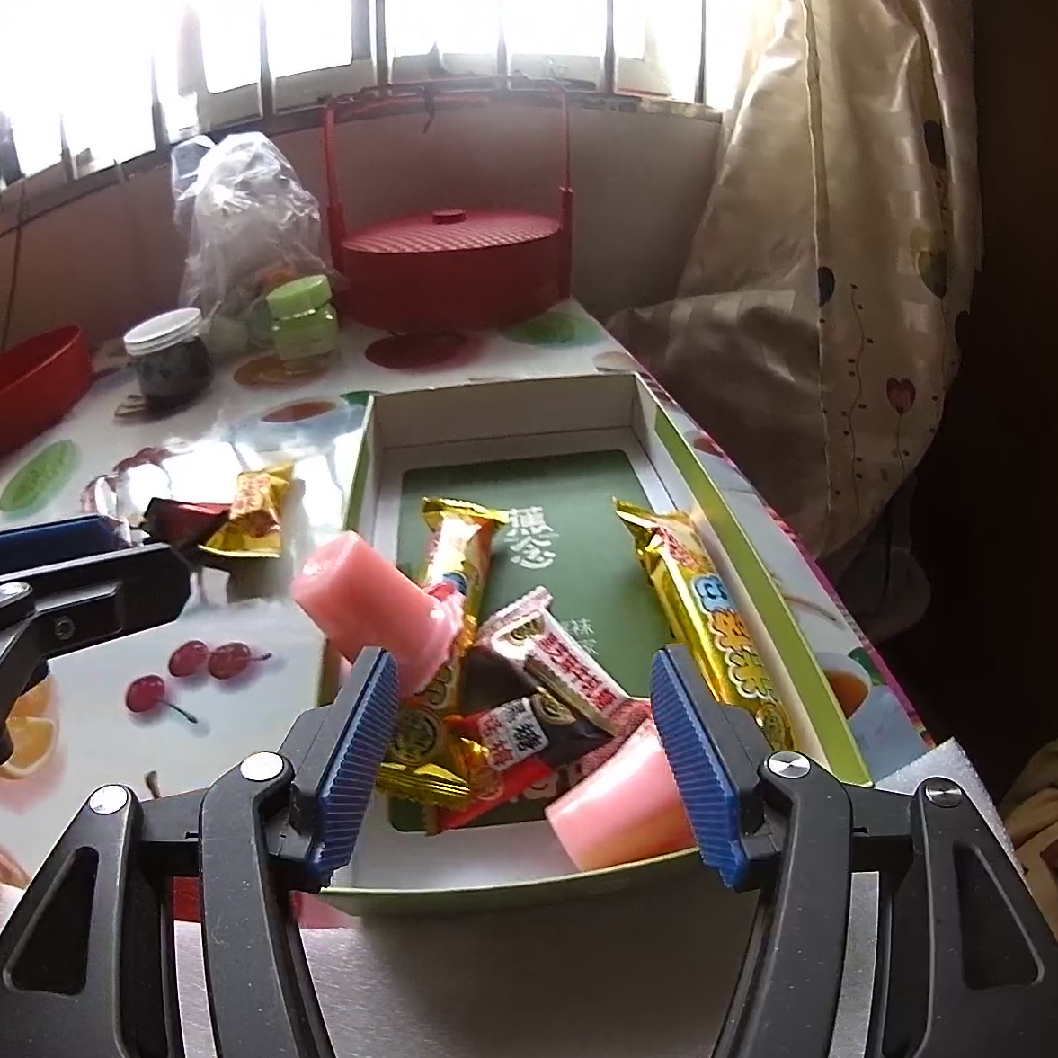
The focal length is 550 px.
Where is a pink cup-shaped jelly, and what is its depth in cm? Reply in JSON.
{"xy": [349, 590], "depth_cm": 14.8}
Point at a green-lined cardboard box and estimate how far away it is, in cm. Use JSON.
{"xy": [544, 451], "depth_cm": 30.0}
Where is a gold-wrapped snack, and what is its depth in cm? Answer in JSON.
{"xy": [703, 617], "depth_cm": 17.7}
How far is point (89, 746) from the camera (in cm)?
15.9
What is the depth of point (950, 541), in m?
0.619
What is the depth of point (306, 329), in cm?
38.9
